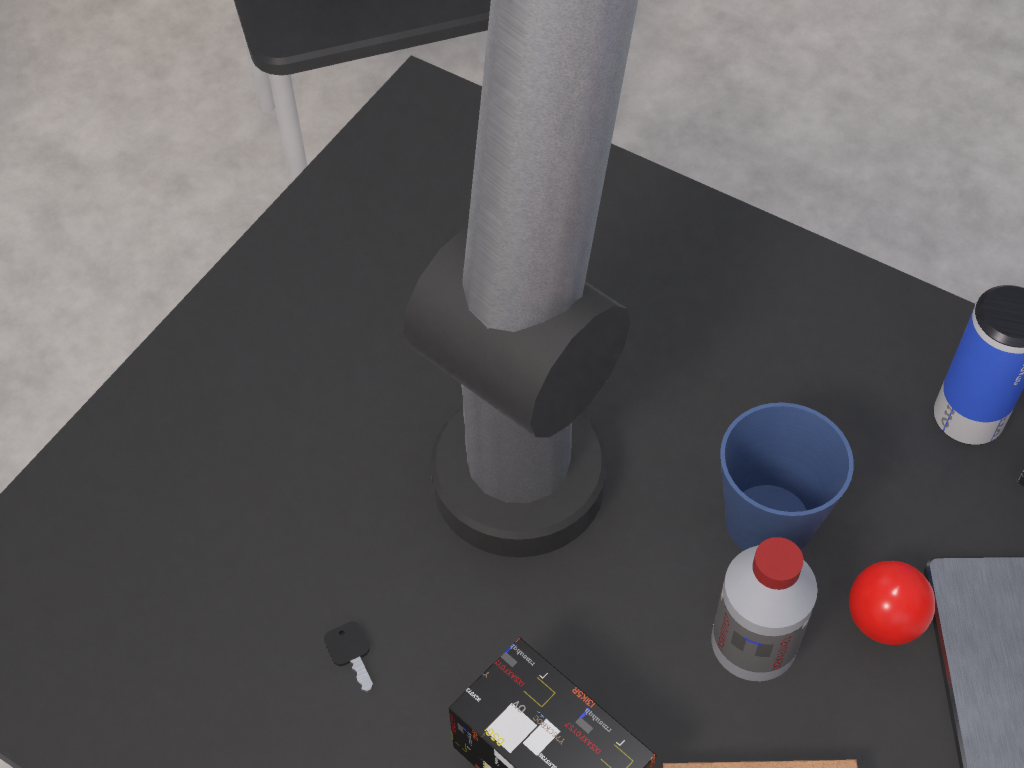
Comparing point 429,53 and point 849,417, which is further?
point 429,53

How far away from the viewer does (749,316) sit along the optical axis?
1.170m

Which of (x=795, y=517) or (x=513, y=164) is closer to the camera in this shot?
(x=513, y=164)

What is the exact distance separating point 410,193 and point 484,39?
4.213 feet

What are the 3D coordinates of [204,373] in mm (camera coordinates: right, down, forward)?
(-240, -8, 1145)

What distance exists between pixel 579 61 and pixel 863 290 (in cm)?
52.5

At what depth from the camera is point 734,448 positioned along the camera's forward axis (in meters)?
1.024

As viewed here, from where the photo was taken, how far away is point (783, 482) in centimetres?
107.2

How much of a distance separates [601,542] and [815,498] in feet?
0.512

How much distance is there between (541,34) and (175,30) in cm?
198.4

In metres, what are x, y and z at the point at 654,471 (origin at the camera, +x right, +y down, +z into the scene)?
(0.106, 0.065, 1.090)

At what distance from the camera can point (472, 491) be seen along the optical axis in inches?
41.03

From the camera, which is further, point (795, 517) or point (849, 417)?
point (849, 417)

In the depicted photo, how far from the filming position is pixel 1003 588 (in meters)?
1.020

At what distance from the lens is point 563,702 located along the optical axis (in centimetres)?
91.5

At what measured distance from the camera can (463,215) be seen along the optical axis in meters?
1.232

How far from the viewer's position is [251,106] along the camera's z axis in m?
2.452
